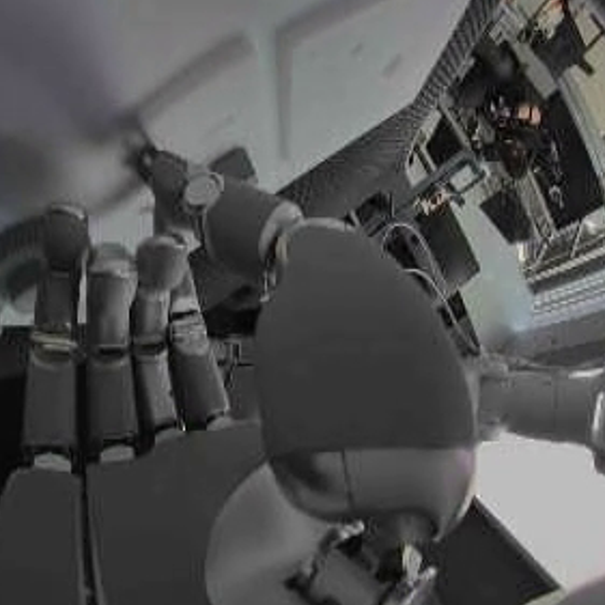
From where the picture was taken, point (181, 110) is about 0.094 meters away.
Depth comparison of point (82, 24) and point (457, 259): the farther is point (457, 259).
The actual distance between point (134, 186) and point (457, 259) is close to 1.340 meters.
Of point (403, 104) and point (134, 186), the camera is closer to point (134, 186).
The 3D distance between point (403, 104) and point (82, 24) comes to 0.282 meters.
The estimated depth of point (156, 11) from the camera is 0.058 meters.
